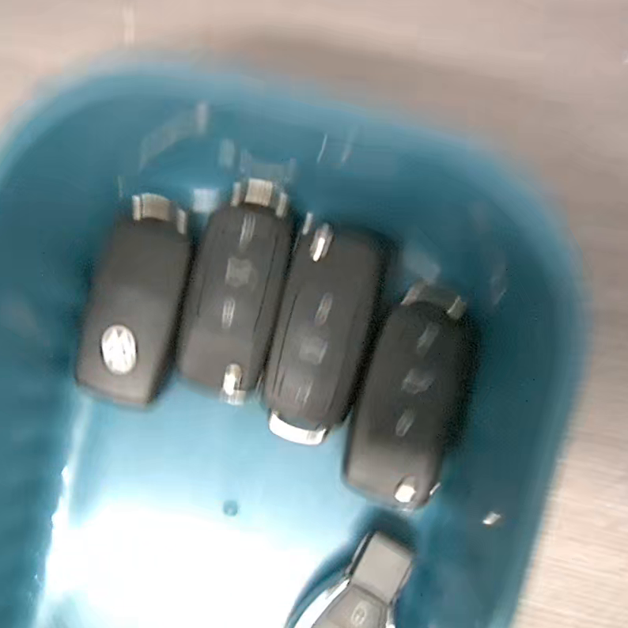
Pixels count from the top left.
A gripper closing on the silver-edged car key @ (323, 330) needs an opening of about 1.2 in.
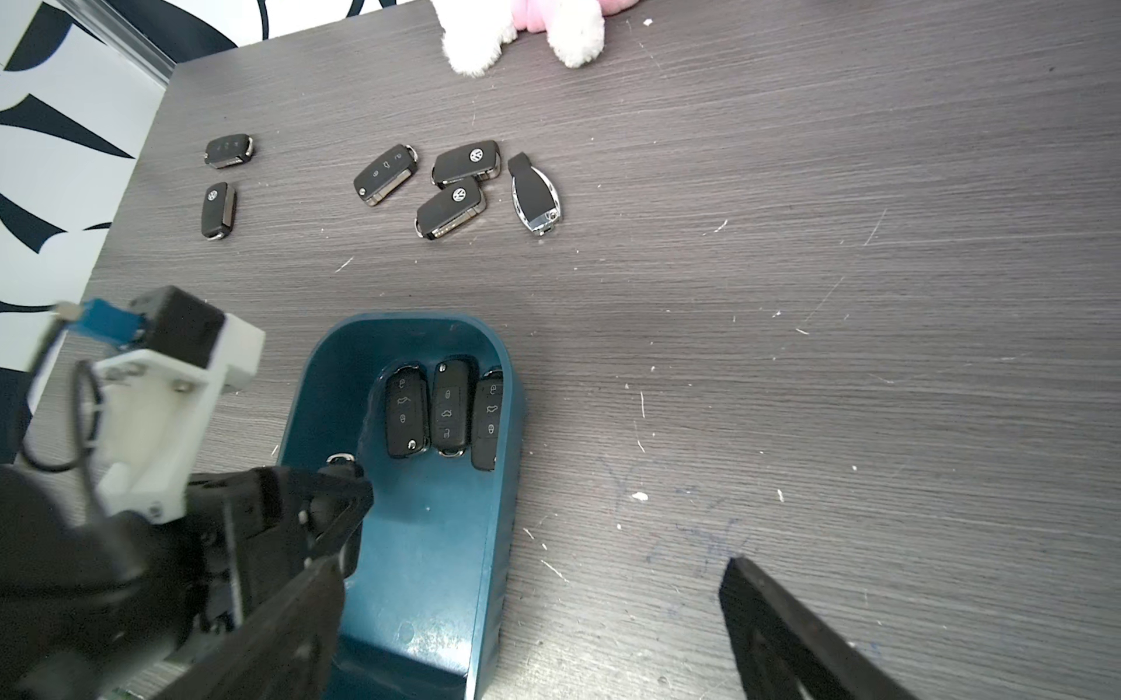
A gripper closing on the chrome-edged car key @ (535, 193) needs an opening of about 1.4 in.
